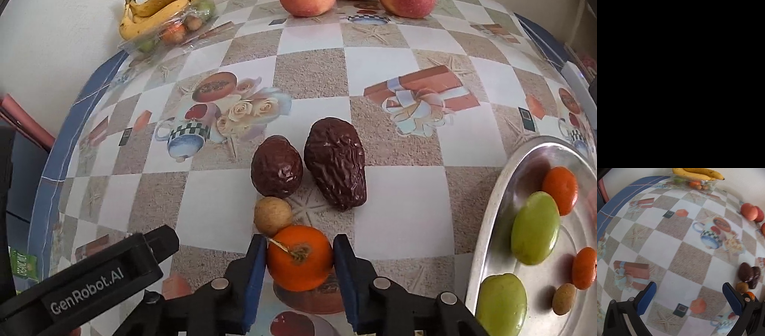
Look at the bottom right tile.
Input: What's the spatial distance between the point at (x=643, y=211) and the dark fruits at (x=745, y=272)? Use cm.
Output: Roughly 28.1 centimeters
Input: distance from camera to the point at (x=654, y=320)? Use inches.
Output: Roughly 3.8 inches
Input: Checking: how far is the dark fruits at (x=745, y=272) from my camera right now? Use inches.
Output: Roughly 4.4 inches
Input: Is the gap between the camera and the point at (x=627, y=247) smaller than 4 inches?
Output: Nope
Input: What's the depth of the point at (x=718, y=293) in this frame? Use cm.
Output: Roughly 12.0 centimeters
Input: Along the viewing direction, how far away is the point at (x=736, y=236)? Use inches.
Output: Roughly 6.4 inches
